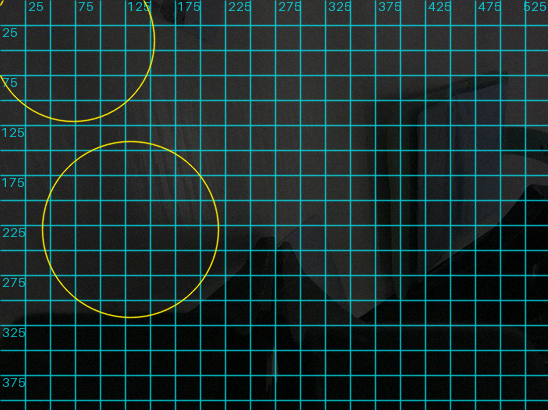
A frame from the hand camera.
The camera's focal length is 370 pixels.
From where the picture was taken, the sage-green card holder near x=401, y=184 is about 0.18 metres away.
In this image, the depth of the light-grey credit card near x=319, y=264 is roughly 0.17 metres.
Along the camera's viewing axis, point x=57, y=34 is 0.09 metres out.
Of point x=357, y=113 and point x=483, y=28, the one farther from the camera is point x=483, y=28.
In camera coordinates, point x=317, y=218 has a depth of 0.17 metres.
